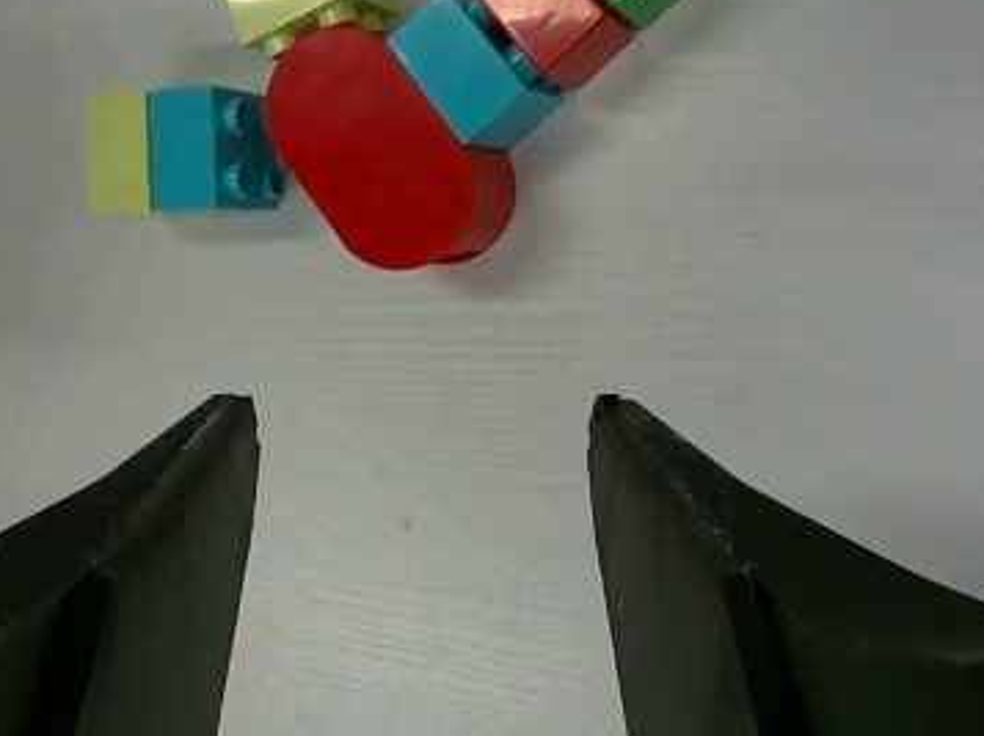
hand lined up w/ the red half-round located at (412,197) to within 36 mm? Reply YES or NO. NO
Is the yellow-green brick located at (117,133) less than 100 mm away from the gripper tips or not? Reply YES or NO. NO
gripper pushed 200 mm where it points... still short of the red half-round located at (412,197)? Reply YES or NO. NO
